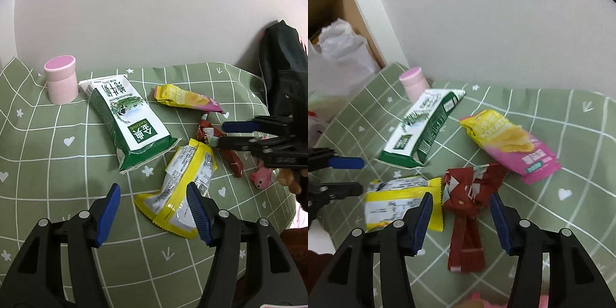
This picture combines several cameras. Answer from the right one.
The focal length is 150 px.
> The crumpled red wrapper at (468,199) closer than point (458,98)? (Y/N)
Y
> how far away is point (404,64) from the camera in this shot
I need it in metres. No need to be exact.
0.32 metres
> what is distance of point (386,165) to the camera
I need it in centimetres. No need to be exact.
21 centimetres
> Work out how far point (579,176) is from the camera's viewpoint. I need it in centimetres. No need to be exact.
11 centimetres
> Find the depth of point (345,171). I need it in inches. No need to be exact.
9 inches
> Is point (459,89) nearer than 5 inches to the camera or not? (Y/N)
N
